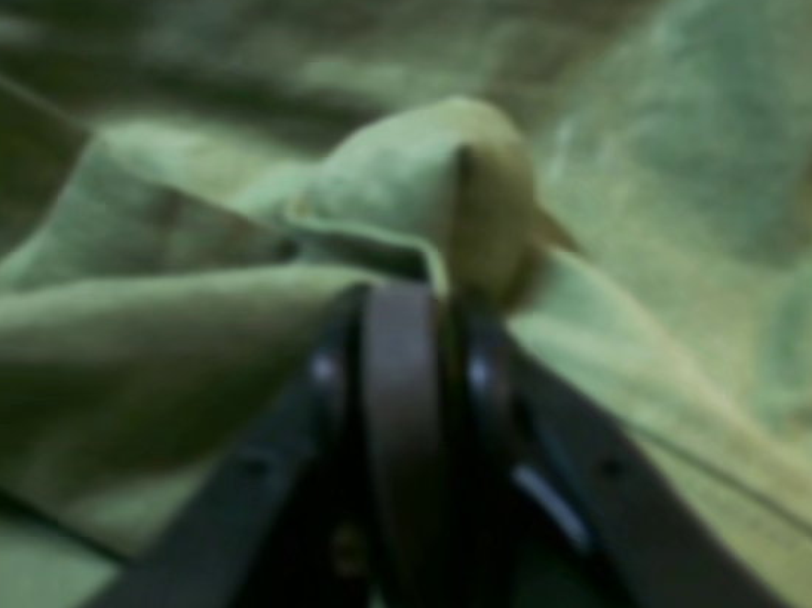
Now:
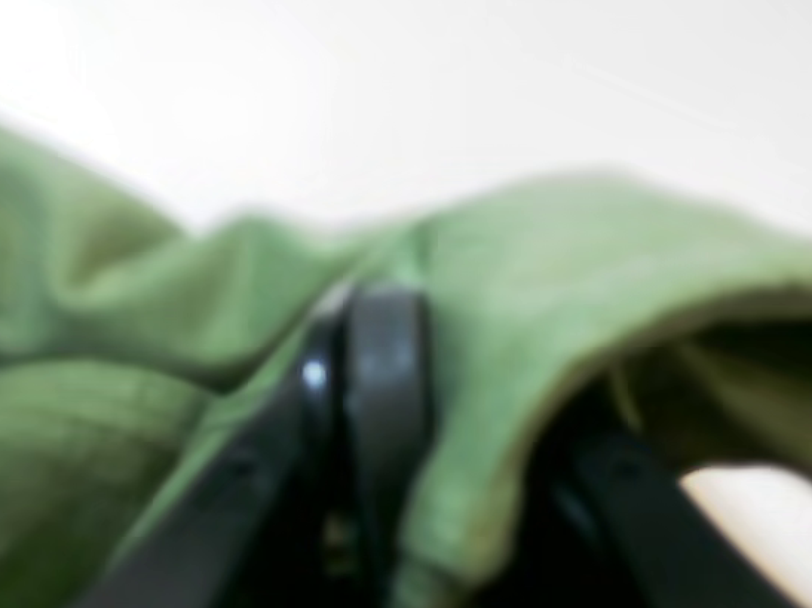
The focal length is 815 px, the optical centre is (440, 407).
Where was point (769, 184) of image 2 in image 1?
out of view
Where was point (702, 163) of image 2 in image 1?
out of view
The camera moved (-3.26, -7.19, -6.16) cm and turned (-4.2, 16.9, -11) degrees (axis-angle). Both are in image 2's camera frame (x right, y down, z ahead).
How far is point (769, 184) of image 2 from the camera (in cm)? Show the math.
Match in image 1: out of view, so can't triangulate
Depth ≈ 25.2 cm
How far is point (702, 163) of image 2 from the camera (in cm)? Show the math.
Match in image 1: out of view, so can't triangulate
Depth ≈ 24.6 cm
